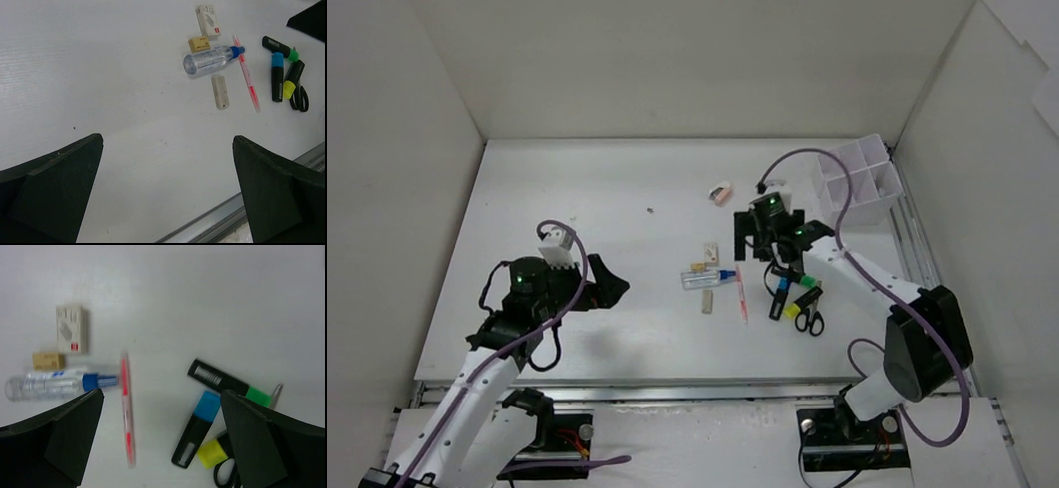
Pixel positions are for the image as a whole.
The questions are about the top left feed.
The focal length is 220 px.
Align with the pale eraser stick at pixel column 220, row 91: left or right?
Right.
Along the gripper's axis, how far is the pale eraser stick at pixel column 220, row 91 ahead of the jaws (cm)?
About 17.7cm.
